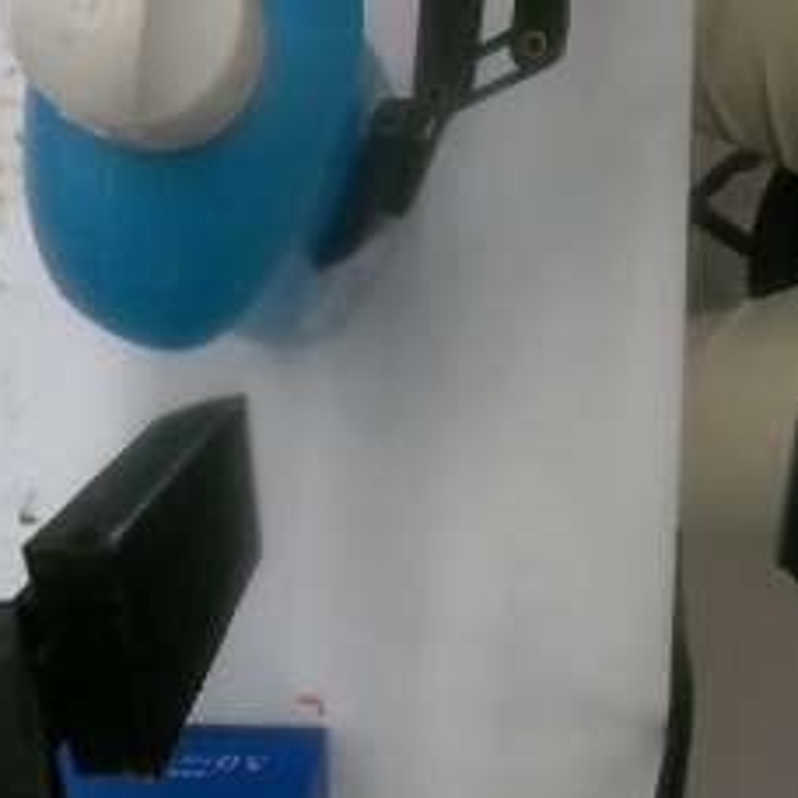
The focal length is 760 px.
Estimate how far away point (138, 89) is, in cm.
10.1
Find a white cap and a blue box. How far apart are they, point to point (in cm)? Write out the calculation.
White cap: pixel (141, 64), depth ≈ 10.0 cm
Blue box: pixel (239, 789), depth ≈ 27.1 cm
Difference in the image plane ≈ 18.3 cm
Depth difference = 27.1 - 10.0 = 17.1 cm
Total distance = sqrt(difference in the image plane^2 + depth difference^2) = sqrt(18.3^2 + 17.1^2) = 25.0 cm
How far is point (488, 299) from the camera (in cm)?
28.8
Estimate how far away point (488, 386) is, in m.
0.292
